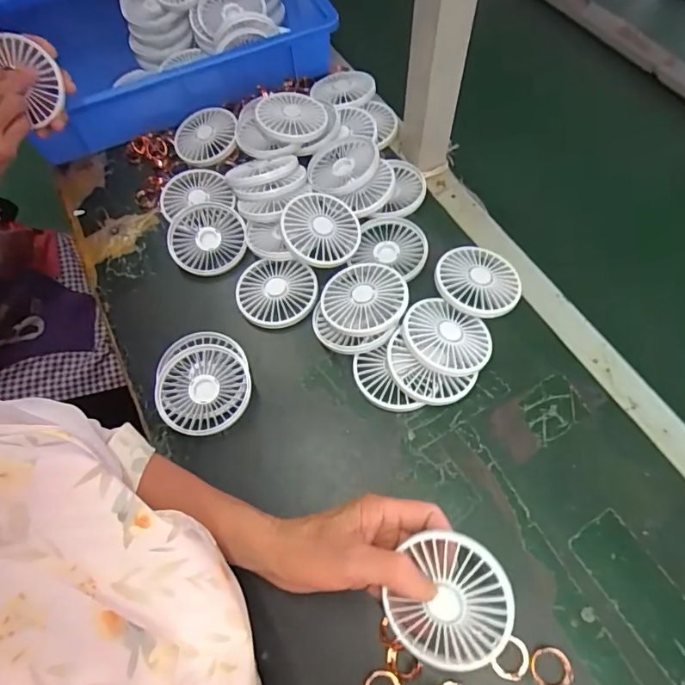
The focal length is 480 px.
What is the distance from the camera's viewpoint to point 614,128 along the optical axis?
79.9 cm

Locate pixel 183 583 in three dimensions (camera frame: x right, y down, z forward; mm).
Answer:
(-85, 129, 260)

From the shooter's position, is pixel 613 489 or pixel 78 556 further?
pixel 613 489

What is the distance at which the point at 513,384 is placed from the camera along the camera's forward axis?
0.463 metres

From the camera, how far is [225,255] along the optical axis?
553 mm

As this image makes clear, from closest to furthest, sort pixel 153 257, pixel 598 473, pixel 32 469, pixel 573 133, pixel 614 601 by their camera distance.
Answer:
1. pixel 32 469
2. pixel 614 601
3. pixel 598 473
4. pixel 153 257
5. pixel 573 133

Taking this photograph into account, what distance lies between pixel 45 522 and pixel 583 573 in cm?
38.3

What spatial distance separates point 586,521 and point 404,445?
162 mm

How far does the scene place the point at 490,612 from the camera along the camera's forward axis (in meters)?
0.318

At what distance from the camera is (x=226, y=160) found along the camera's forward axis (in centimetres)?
61.2

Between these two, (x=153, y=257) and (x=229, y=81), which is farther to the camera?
(x=229, y=81)

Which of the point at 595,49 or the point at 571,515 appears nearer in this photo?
the point at 571,515

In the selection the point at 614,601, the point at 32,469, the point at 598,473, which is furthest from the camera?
the point at 598,473

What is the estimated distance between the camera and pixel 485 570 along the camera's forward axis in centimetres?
32.2

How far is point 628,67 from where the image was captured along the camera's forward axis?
71.4 centimetres

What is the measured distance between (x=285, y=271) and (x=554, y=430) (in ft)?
1.034

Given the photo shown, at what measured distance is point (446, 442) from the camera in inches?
17.49

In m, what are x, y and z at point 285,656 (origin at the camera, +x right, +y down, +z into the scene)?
(-0.045, 0.246, 0.379)

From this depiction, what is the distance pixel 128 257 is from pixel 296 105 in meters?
0.276

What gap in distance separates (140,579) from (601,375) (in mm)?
425

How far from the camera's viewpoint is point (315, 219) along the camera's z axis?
0.518 metres

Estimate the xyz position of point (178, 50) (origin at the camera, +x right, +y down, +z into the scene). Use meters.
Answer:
(-0.227, -0.404, 0.669)

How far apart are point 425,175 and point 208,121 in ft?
0.957
